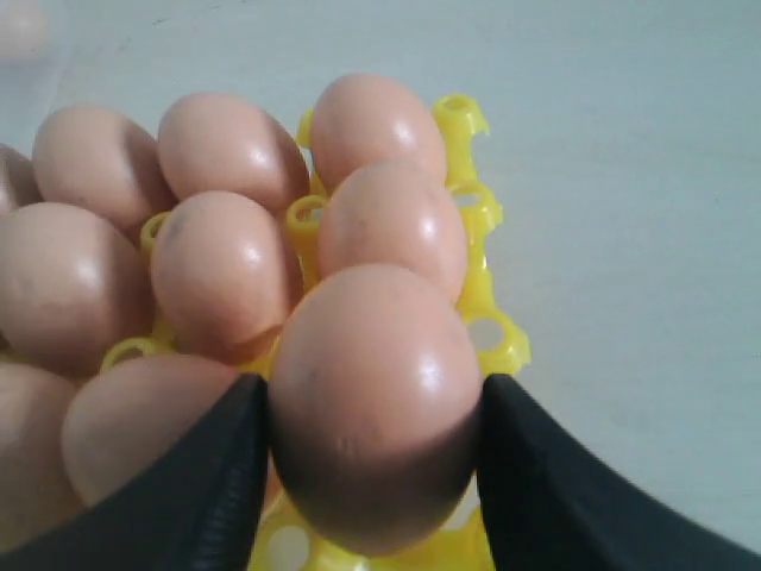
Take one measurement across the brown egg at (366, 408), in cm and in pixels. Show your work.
Physical size ≈ 3.7 cm
Edge pixels: (269, 402), (478, 416)
Apparent size = sqrt((478 - 269)^2 + (416 - 402)^2) = 209 px
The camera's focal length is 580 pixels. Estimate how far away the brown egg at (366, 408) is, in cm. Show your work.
Distance from the camera = focal length * physical size / apparent size = 580 * 3.7 / 209 = 10.3 cm
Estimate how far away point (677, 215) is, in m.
0.214
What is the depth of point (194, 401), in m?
0.119
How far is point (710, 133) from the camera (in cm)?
23.5
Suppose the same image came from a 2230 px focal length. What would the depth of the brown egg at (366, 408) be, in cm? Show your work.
Distance from the camera = focal length * physical size / apparent size = 2230 * 3.7 / 209 = 39.5 cm
